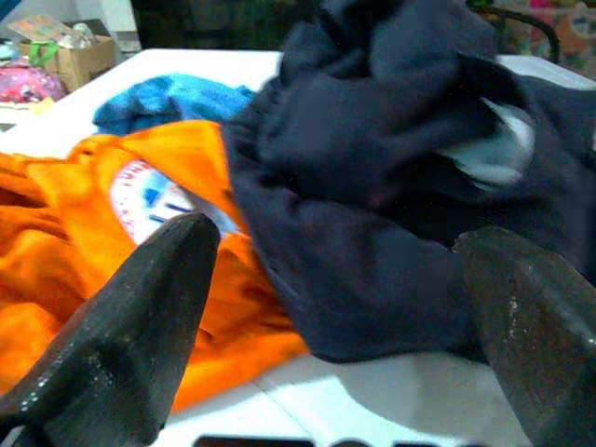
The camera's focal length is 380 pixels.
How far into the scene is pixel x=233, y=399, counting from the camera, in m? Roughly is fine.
Looks like 0.16 m.
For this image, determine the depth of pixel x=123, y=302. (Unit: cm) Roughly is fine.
The depth is 6 cm.
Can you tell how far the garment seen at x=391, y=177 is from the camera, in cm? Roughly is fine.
The depth is 14 cm.
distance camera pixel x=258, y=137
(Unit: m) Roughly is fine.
Close to 0.18 m.
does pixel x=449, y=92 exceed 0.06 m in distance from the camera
Yes.
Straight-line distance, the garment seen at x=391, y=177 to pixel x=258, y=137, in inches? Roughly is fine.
About 3 in apart.
